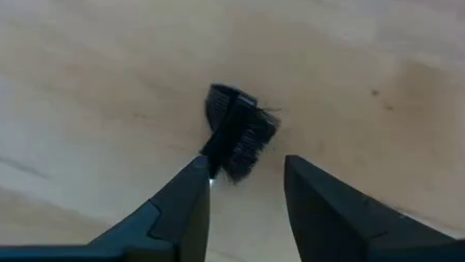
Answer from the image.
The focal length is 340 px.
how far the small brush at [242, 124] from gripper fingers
1.6 cm.
